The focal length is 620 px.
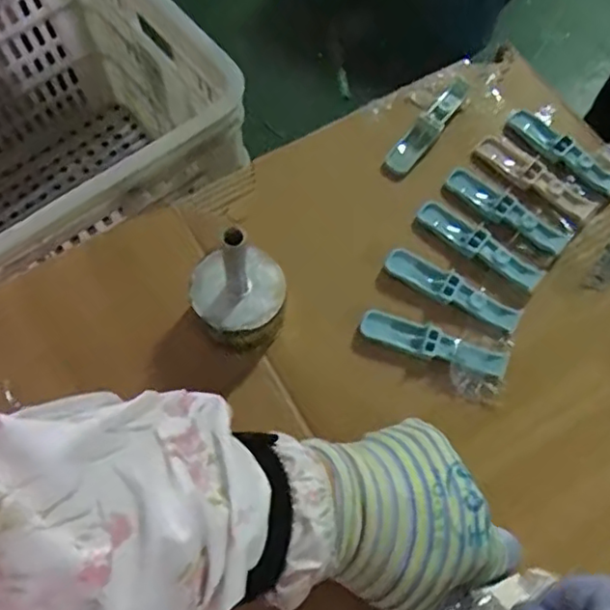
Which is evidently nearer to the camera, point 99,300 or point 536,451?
point 536,451

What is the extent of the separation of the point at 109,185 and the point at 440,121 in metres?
0.278

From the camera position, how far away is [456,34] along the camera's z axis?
1007mm

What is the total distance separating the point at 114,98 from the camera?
2.965ft

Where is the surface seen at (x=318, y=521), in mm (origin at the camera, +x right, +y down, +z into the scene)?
(7, 101, 291)

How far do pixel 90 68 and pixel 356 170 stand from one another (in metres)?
0.540

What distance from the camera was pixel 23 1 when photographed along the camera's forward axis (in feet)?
2.327

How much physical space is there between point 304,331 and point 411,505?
15.1 centimetres

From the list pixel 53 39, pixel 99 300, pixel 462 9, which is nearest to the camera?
pixel 99 300

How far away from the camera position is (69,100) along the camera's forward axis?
2.852ft

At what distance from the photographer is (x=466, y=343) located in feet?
1.401

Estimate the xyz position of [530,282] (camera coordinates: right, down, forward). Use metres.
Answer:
(0.162, -0.016, 0.448)

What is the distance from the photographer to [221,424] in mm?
280

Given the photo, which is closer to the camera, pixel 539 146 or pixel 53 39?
pixel 539 146

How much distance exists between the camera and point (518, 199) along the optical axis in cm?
46.9

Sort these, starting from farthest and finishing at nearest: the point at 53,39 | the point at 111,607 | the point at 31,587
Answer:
the point at 53,39 → the point at 111,607 → the point at 31,587

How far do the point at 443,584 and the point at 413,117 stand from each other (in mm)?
347

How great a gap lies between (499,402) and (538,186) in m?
0.172

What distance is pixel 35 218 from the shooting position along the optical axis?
491 millimetres

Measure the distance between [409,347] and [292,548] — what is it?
17.9 centimetres

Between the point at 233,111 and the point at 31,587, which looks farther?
the point at 233,111

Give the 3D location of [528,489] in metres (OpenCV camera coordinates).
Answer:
(0.143, 0.118, 0.398)

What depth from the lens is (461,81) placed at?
0.519m
